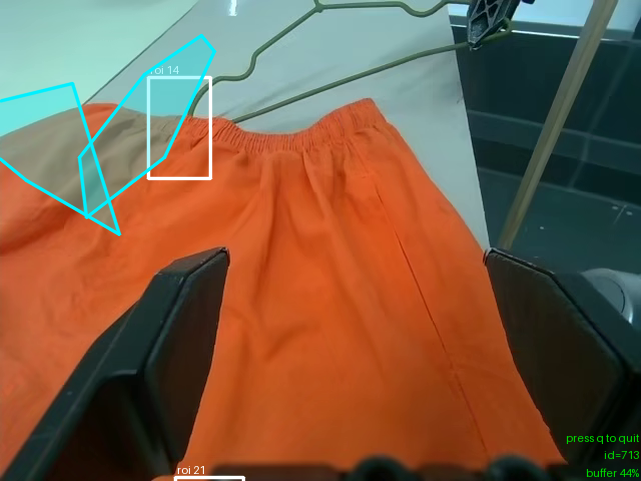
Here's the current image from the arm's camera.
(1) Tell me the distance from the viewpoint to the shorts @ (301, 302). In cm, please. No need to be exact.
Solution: Maybe 20 cm.
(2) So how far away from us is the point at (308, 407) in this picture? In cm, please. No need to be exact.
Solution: 17 cm or so.
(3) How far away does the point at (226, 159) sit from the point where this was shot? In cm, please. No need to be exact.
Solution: 29 cm.
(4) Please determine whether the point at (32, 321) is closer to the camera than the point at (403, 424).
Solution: no
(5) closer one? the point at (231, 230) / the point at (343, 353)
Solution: The point at (343, 353) is nearer.
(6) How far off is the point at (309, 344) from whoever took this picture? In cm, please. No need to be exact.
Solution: That's 19 cm.
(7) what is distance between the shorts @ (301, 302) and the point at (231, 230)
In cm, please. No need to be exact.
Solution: Around 7 cm, point to point.
